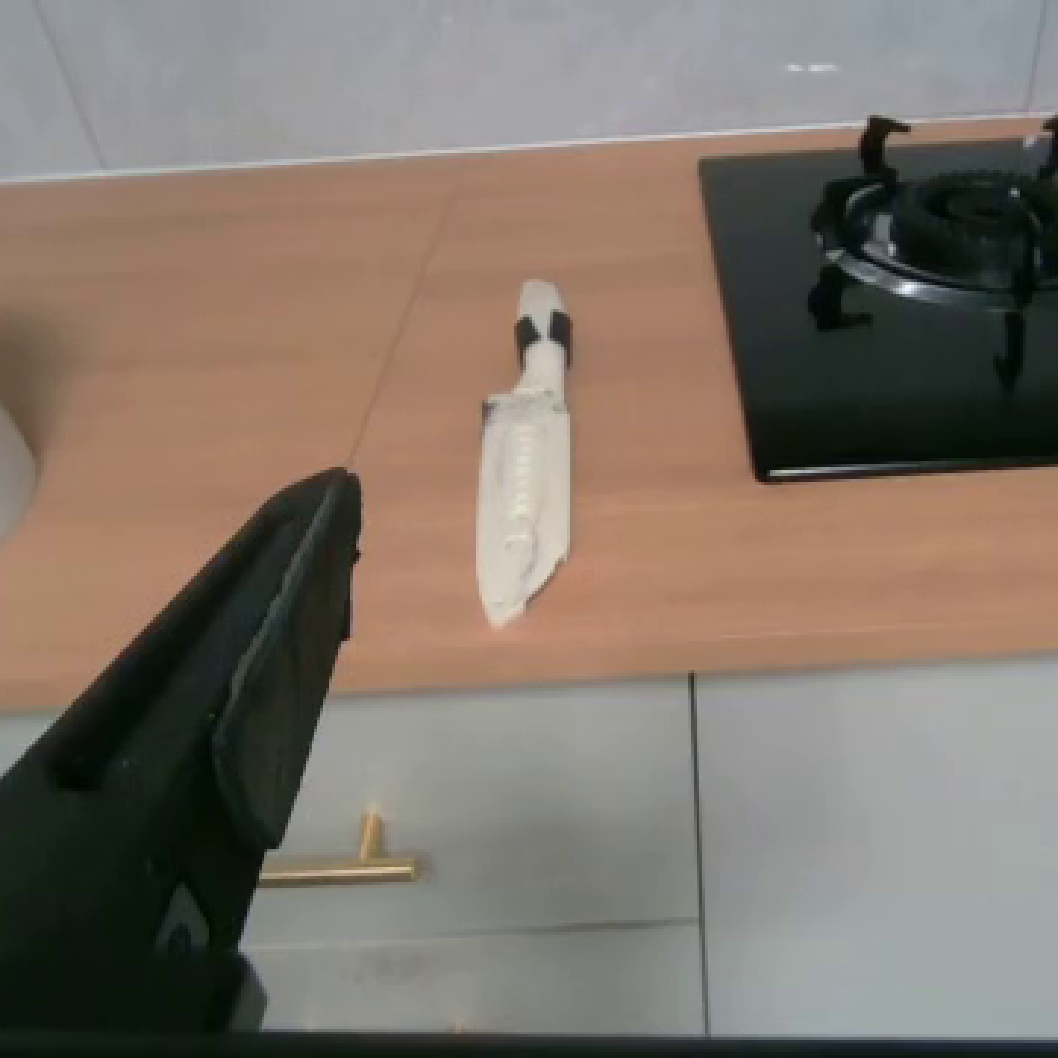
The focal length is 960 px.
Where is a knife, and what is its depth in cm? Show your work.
Position in the image: (521, 454)
Edges: (480, 453), (569, 454)
Apparent span = √((569 − 480)² + (454 − 453)²) = 89 px
Physical span ≈ 4.3 cm
Depth = focal length × physical span / apparent span = 960 × 4.3 / 89 = 46.4 cm
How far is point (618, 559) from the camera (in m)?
0.40
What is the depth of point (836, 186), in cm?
65.9
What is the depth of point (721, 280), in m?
0.57
